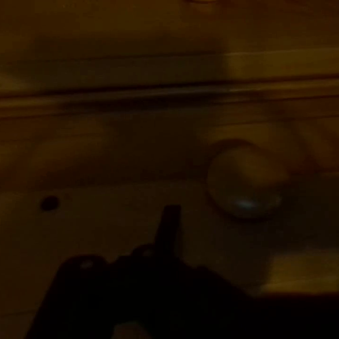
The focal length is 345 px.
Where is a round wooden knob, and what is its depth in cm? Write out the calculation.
Pixel: (245, 181)
Opposite edges: (208, 169), (281, 193)
Size in pixels = sqrt((281 - 208)^2 + (193 - 169)^2) = 77 px
Real size: about 4.2 cm
Depth = focal length * real size / size in pixels = 345 * 4.2 / 77 = 18.8 cm
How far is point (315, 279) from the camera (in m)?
0.170
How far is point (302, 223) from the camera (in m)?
0.187
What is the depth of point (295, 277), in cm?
17.1
